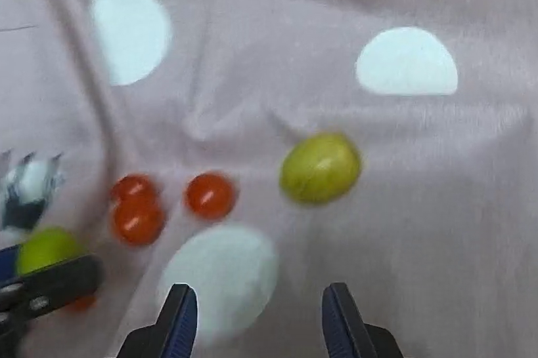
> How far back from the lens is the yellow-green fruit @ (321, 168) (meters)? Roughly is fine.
0.21 meters
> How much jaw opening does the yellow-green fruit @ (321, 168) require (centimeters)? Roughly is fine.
5 centimeters
